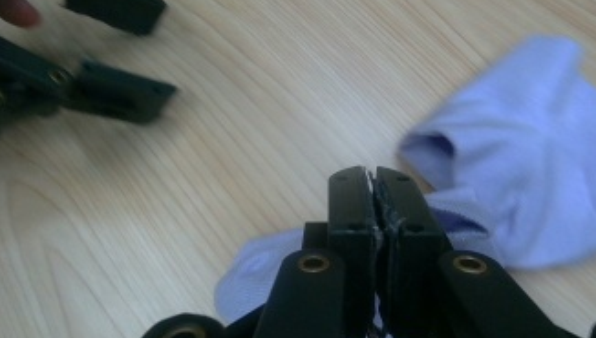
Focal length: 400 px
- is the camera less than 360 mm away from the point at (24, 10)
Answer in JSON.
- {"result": true}
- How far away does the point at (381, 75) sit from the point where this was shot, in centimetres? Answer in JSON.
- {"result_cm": 19.4}
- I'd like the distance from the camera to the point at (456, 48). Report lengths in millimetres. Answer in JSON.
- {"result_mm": 198}
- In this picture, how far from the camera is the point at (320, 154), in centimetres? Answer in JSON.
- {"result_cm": 17.9}
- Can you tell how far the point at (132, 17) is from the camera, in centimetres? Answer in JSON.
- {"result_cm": 20.6}
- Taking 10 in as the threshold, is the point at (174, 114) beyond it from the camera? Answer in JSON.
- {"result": false}
